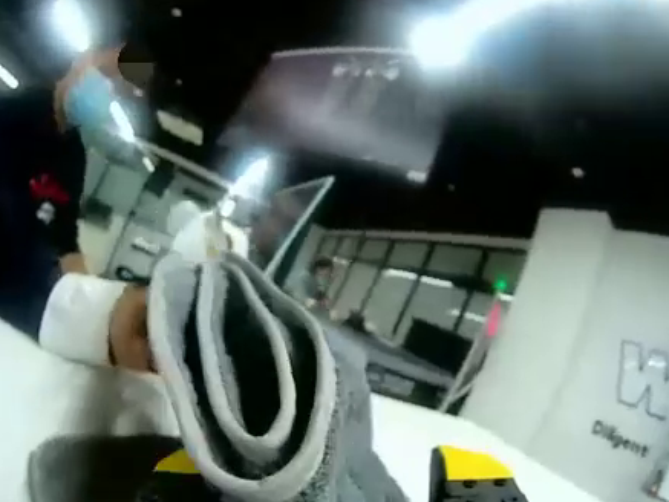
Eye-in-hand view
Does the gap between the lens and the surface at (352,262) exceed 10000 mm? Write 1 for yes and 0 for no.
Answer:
0
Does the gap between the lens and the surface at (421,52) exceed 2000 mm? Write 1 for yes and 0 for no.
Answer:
0
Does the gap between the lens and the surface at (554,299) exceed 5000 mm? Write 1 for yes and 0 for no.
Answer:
0
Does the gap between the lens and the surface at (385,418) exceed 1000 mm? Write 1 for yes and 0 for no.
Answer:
0
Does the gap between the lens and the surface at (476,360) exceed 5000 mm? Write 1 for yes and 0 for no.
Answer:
0
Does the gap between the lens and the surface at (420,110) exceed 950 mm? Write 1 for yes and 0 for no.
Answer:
0
